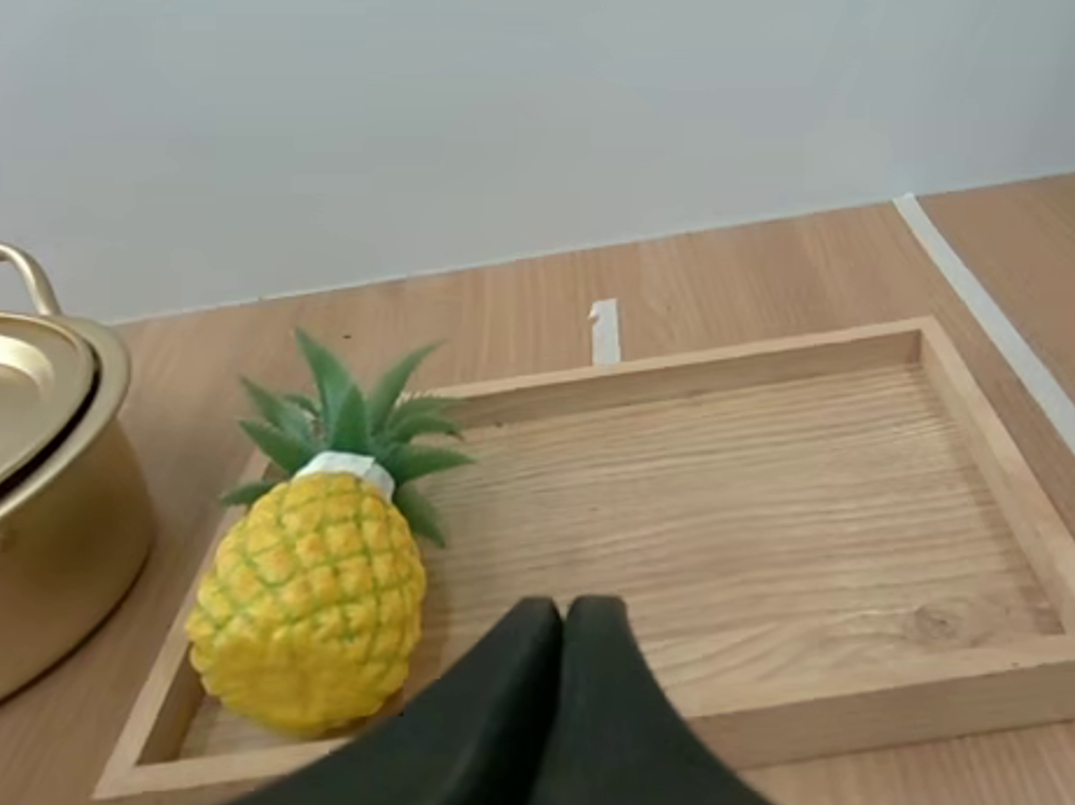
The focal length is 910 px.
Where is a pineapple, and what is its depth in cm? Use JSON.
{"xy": [304, 624], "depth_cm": 21.6}
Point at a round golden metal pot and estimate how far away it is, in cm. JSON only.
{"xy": [24, 572], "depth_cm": 26.7}
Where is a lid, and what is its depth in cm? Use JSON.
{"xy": [3, 379], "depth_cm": 30.8}
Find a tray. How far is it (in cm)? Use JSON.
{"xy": [842, 561], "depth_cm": 27.4}
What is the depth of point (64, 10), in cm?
39.5
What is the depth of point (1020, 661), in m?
0.220
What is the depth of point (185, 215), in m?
0.456
